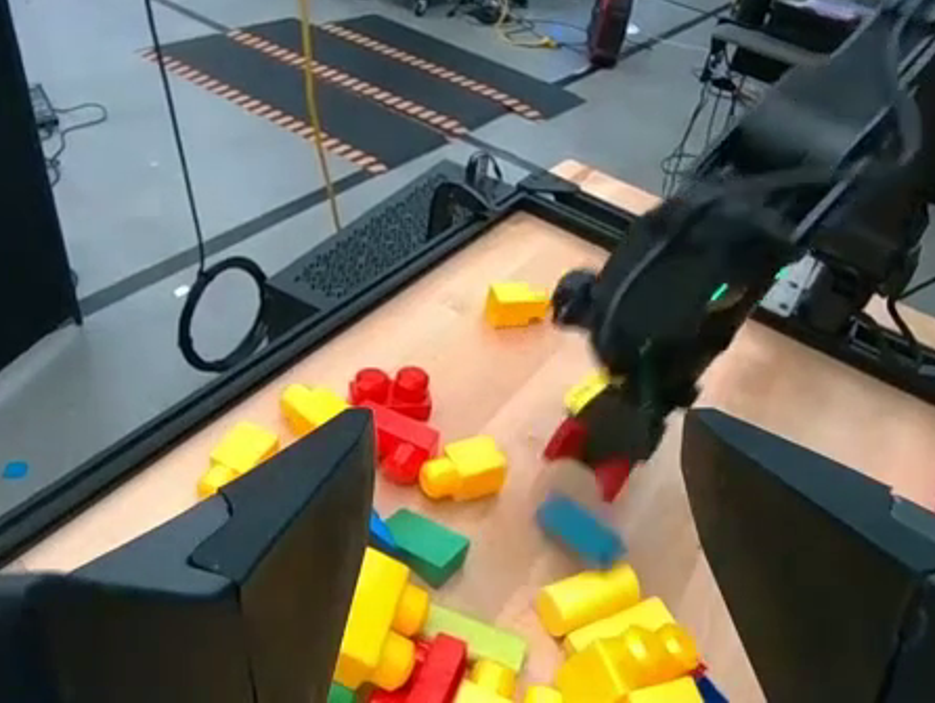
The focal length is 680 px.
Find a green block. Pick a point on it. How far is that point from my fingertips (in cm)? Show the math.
Where the fingertips would meet: pixel (529, 451), depth ~ 11.0 cm
Green block: pixel (430, 546), depth ~ 44.1 cm
Forward = object depth - fingertip depth = 44.1 - 11.0 = 33.1 cm
Right of the fingertips ~ -3.3 cm
Down from the fingertips ~ 12.0 cm
Total distance = sqrt(forward**2 + right**2 + down**2) = sqrt(33.1**2 + (-3.3)**2 + 12.0**2) = 35.4 cm
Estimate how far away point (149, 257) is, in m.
1.930
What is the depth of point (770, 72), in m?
1.146
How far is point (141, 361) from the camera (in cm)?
161.9
